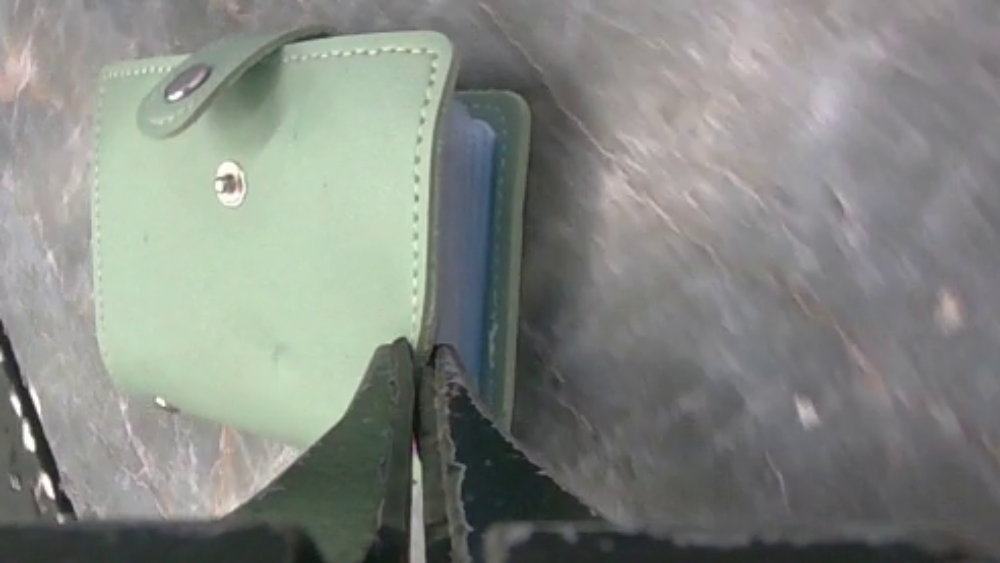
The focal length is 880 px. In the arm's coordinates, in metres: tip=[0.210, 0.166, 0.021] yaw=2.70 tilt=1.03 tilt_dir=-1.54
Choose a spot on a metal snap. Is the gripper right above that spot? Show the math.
Metal snap: at (192, 78)
Going straight down, the gripper lands at: (481, 351)
Offset right in the picture ≈ -0.041 m
Offset up in the picture ≈ 0.050 m
Picture right, in the arm's axes = (cos(yaw), sin(yaw)) = (cos(2.70), sin(2.70)) = (-0.904, 0.427)
Picture up, in the arm's axes = (-sin(yaw), cos(yaw)) = (-0.427, -0.904)
Move = offset right * picture right + offset up * picture up = -0.041 * (-0.904, 0.427) + 0.050 * (-0.427, -0.904) = (0.016, -0.063) m
Goal = tip + move = (0.210, 0.166) + (0.016, -0.063) = (0.226, 0.103) m
Distance to move = sqrt(0.016^2 + (-0.063)^2) = 0.065 m
Lined up (within 0.02 m)? 0.065 >= 0.02, so no
